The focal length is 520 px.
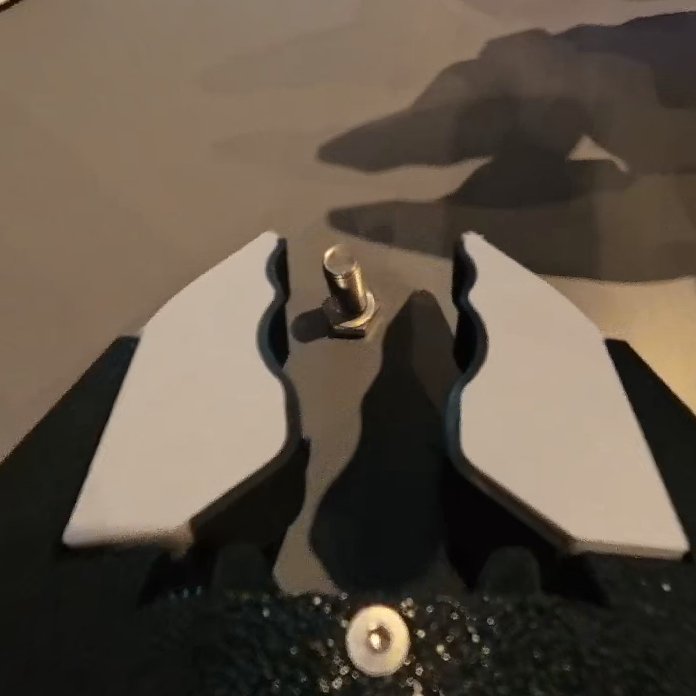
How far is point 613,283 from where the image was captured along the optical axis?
0.524 feet

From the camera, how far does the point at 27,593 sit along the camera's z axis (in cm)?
6.3

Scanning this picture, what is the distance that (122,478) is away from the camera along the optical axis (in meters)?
0.073

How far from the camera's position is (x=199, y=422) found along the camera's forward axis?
80 mm

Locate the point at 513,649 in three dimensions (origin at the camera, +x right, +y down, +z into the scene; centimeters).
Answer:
(1.6, 2.7, 5.3)

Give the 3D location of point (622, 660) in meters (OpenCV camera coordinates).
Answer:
(0.026, 0.028, 0.052)

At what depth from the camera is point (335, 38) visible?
0.657 ft

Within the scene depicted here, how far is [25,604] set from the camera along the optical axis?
0.062 meters

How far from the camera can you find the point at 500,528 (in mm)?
72

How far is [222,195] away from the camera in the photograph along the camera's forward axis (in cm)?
18.3

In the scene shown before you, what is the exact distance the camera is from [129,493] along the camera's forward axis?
72 millimetres

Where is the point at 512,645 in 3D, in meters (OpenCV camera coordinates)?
(0.016, 0.027, 0.053)
